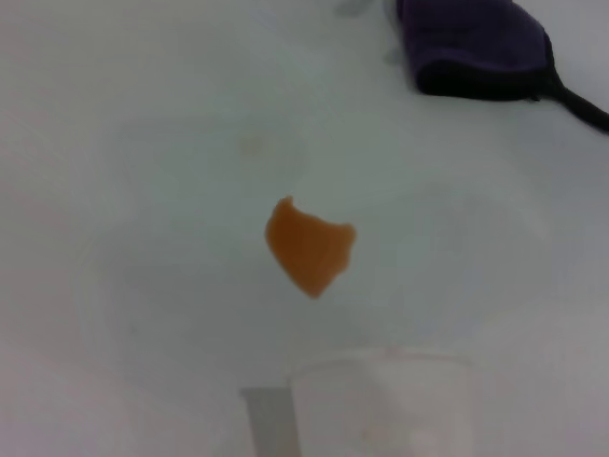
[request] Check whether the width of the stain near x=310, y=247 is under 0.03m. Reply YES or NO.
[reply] NO
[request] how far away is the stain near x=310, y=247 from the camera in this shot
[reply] 0.329m
